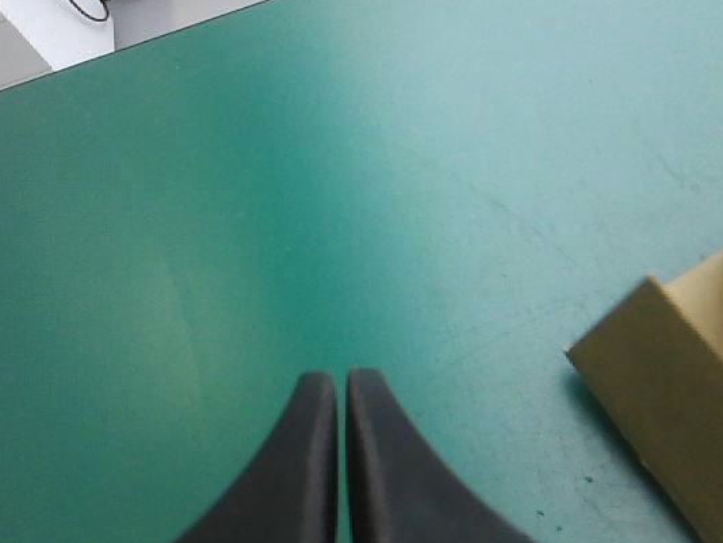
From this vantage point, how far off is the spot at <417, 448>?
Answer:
~9.0cm
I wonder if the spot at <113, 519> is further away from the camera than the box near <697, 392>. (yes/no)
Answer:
Yes
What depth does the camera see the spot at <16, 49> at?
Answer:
~129.7cm
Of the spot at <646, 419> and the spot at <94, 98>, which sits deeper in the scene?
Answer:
The spot at <94, 98>
